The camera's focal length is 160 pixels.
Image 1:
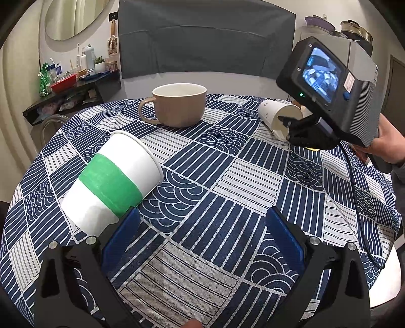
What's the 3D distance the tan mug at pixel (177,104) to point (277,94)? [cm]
109.9 cm.
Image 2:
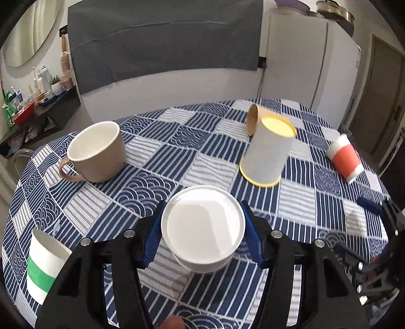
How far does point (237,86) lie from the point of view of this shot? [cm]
97.5 cm.
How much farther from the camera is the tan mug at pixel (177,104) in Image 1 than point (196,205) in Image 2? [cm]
13.1 cm.
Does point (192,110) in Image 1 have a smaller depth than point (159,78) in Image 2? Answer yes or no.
Yes.
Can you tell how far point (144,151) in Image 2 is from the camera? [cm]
28.2 cm.
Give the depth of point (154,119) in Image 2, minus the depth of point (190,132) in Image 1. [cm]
9.7 cm.
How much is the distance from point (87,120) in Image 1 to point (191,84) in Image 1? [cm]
29.1 cm.
